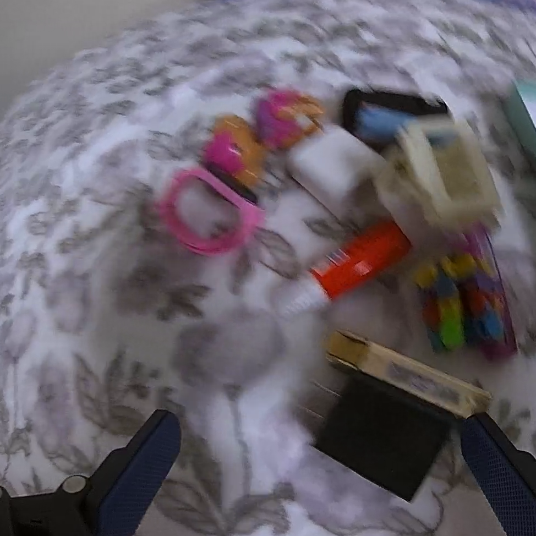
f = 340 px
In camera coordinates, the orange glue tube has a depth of 16.3 centimetres.
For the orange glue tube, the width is 2.1 centimetres.
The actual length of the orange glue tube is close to 7.7 centimetres.
